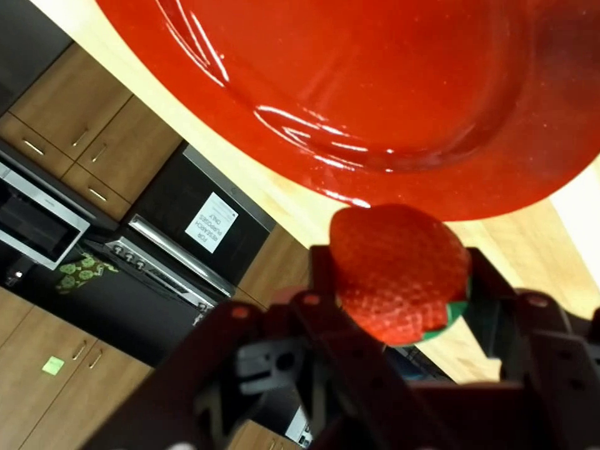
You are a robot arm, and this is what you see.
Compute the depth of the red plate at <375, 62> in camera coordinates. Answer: Its depth is about 220 millimeters.
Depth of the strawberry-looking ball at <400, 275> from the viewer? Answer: Depth: 138 millimeters.
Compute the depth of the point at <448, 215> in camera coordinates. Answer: Somewhere near 262 millimeters.
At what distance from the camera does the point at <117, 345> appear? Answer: 2784 millimeters.
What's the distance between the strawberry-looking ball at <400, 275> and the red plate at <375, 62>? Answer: They're about 125 millimeters apart.
